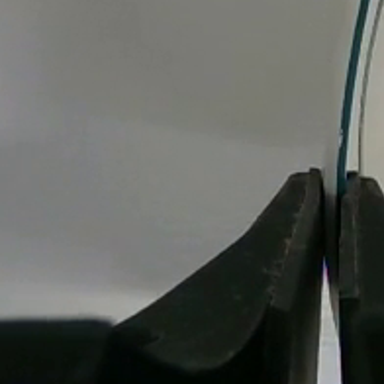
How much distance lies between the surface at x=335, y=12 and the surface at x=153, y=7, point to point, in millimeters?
77 millimeters

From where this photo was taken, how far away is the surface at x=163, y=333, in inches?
3.1 inches

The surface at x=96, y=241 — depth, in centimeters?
31.4 centimeters

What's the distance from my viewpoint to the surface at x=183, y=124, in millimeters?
315 millimeters

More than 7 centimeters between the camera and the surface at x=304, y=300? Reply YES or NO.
YES

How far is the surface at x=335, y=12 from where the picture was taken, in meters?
0.322 meters

